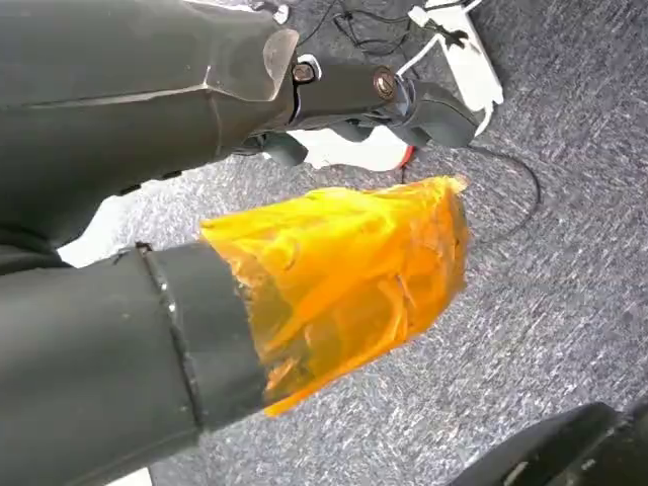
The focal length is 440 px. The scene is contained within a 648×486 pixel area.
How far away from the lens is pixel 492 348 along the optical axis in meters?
0.509

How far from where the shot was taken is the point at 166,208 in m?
1.142

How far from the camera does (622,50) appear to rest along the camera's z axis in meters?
0.438

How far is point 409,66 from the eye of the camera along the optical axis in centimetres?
60.1

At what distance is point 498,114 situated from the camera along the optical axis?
532mm

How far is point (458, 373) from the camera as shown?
1.771 ft

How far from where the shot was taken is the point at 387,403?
2.044 feet

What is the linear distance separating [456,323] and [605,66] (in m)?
0.343

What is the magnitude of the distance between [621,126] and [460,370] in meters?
0.336

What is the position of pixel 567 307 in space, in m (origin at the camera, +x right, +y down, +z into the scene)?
(0.268, 0.071, 0.454)

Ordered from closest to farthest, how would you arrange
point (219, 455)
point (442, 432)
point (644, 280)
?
point (644, 280), point (442, 432), point (219, 455)

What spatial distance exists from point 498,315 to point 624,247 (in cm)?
15.6

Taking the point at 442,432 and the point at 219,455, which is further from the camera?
the point at 219,455

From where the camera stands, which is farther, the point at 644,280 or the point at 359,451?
the point at 359,451

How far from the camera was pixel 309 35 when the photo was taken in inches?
28.63

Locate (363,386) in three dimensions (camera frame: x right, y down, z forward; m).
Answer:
(0.062, 0.220, 0.661)

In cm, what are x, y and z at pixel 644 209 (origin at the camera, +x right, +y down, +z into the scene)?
(32.6, -3.5, 41.2)

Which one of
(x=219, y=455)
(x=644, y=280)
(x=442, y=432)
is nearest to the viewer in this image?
(x=644, y=280)

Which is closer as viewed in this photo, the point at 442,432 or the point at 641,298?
the point at 641,298

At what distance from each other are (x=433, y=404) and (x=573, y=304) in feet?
0.742

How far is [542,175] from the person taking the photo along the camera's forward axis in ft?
1.602

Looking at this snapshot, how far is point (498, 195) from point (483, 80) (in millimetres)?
149

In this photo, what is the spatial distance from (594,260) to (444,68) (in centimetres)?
31.3
